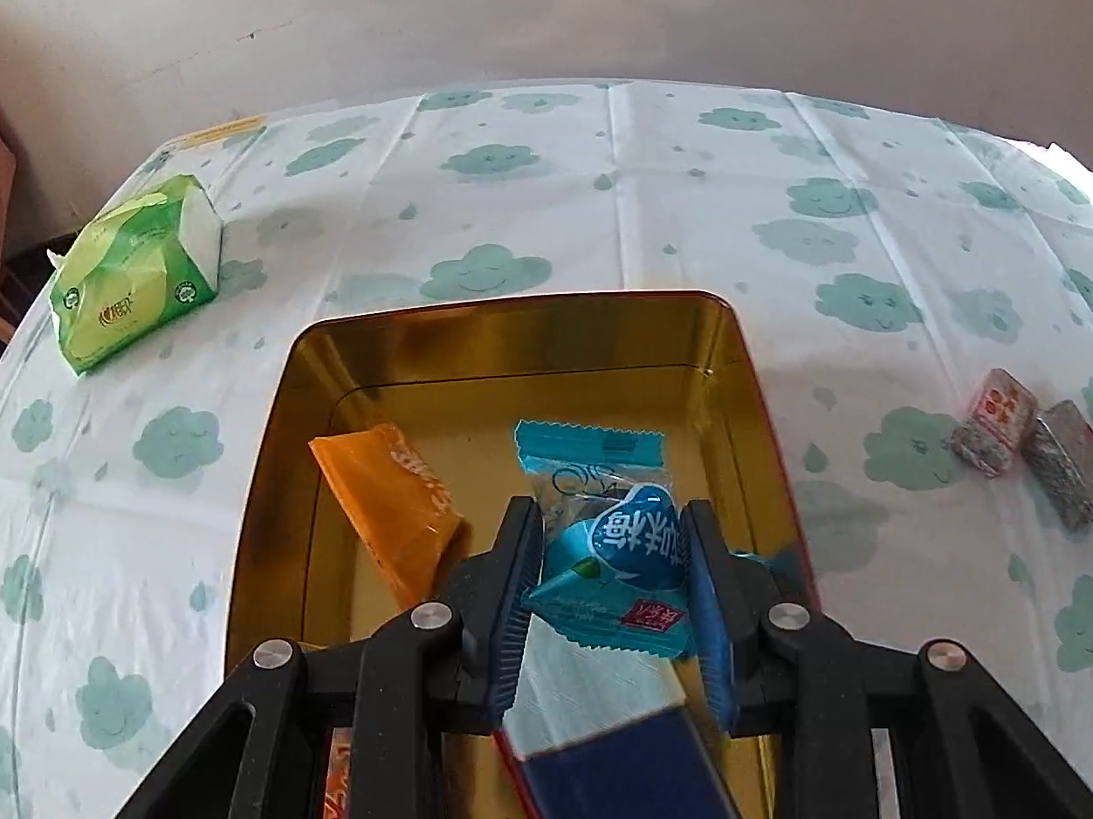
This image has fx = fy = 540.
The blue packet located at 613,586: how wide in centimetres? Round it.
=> 3cm.
